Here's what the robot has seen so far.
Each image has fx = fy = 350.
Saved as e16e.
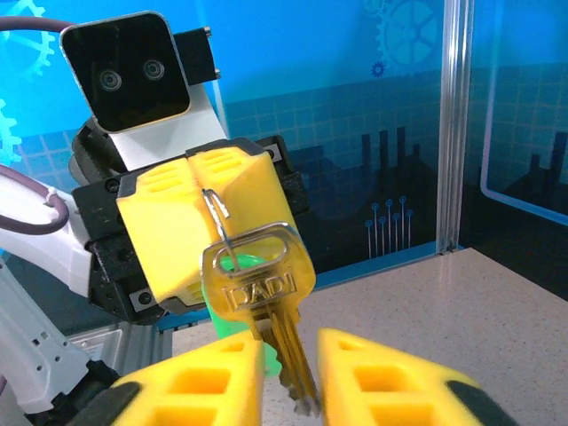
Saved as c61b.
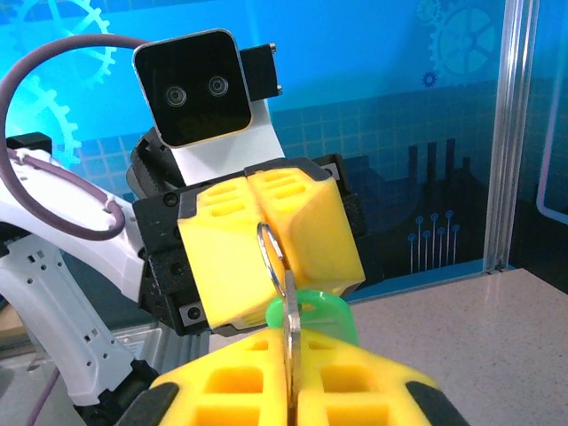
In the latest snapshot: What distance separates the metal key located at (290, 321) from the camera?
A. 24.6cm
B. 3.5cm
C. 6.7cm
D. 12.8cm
C
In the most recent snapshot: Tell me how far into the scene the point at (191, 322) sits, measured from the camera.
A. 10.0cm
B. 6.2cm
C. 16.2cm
C
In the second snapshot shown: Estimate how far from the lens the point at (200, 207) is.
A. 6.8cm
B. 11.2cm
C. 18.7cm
B
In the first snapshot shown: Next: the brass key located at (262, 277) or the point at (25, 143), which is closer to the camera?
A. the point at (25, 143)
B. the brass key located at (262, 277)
B
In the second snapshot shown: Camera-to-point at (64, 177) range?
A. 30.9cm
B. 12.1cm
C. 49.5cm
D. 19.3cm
A
